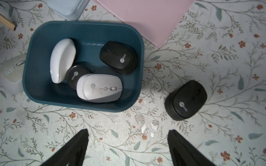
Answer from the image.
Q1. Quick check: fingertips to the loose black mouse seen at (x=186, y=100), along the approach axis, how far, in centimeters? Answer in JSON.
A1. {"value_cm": 9.8}

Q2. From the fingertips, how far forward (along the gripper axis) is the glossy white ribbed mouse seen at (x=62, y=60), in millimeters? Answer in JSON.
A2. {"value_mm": 148}

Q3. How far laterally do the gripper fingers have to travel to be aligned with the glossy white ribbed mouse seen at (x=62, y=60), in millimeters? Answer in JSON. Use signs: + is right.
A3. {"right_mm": -154}

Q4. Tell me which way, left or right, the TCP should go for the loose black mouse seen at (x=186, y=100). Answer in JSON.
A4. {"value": "right"}

